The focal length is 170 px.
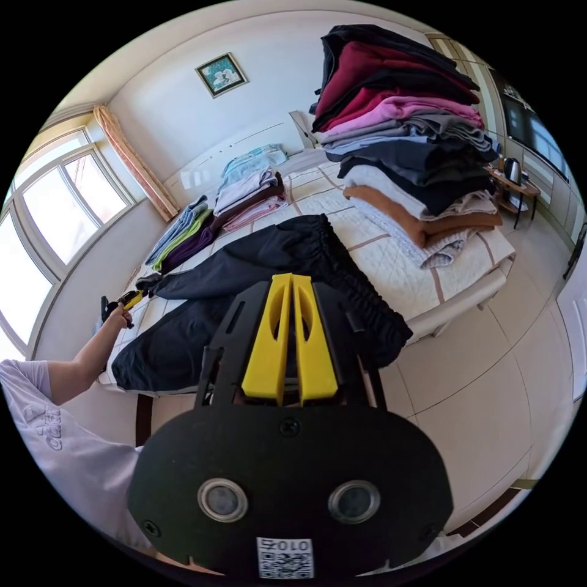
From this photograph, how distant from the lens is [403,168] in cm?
16.9

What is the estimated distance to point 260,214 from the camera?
1.962 ft

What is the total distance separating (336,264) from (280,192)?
1.356 ft

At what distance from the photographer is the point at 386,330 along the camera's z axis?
0.19 metres

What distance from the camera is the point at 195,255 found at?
64.3 centimetres

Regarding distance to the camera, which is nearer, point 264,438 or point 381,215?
point 264,438

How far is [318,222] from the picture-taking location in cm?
35.3

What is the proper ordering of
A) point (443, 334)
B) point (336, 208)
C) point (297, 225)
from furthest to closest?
1. point (443, 334)
2. point (336, 208)
3. point (297, 225)

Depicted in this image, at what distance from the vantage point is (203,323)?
1.173 ft

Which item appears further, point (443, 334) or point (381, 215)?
point (443, 334)

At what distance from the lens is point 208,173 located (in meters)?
1.61

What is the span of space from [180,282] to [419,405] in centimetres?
100.8

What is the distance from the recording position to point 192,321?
0.37 m

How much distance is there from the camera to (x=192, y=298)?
0.41 m

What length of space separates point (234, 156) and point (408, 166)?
217.0 centimetres

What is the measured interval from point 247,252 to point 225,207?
295mm

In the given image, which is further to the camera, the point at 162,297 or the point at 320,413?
the point at 162,297

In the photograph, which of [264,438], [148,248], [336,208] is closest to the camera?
[264,438]

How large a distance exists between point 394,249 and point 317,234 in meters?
0.16

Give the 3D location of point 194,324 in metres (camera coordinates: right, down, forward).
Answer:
(-0.233, 0.061, 0.367)

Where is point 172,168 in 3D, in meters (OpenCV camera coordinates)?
(-1.483, -1.598, 1.422)

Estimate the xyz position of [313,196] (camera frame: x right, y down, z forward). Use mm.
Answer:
(75, -368, 555)

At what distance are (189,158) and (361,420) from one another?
2523mm
